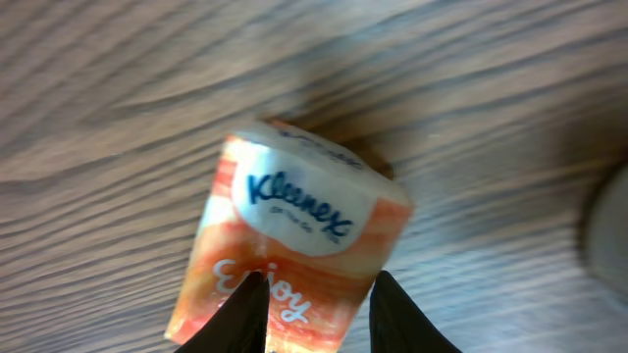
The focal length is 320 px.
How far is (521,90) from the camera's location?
0.093 m

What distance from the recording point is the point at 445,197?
10.4 cm

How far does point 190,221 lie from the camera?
115 mm

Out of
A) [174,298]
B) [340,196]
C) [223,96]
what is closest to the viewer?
[340,196]

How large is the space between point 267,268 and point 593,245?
0.105m

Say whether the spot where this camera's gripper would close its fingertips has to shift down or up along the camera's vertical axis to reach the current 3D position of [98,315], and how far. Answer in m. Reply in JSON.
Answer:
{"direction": "down", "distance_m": 0.024}

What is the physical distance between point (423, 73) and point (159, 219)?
0.103 meters

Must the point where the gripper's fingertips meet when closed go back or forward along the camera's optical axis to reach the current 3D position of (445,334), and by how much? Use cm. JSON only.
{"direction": "forward", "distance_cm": 2.3}

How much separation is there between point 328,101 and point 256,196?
0.125 feet

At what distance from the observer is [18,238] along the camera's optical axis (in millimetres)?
125

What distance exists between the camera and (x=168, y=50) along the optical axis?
0.099m

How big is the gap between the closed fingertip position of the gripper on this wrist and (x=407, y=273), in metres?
0.038

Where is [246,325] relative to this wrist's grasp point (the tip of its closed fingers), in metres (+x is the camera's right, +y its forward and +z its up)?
(-0.015, -0.022, 0.000)

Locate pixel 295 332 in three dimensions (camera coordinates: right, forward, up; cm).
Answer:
(-0.6, 9.4, -4.6)

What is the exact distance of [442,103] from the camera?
0.315 feet

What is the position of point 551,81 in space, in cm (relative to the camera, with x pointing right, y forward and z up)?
(6.9, 9.1, 2.8)

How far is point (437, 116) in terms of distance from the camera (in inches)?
3.83

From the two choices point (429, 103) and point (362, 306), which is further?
point (362, 306)

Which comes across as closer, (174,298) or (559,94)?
(559,94)

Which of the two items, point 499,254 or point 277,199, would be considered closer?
point 277,199

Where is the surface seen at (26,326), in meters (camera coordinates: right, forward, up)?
(-0.125, 0.137, -0.064)

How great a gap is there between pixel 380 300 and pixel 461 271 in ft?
0.157

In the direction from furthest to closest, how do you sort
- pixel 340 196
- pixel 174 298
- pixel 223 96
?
pixel 174 298
pixel 223 96
pixel 340 196

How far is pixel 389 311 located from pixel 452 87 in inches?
2.61

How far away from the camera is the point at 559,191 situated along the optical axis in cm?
10.0

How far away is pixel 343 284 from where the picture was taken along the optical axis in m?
0.087

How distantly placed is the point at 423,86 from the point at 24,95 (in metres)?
0.133
